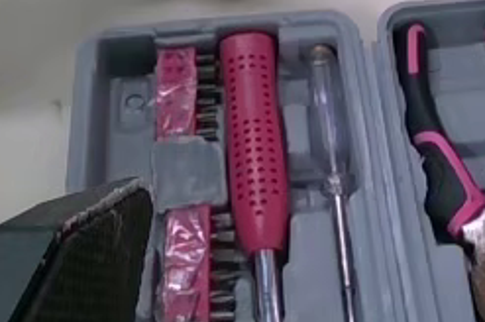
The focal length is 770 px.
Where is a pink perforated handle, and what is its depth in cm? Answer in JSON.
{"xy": [248, 53], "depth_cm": 33.0}
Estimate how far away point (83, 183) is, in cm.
29.6
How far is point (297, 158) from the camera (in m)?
0.31
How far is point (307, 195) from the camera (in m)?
0.30
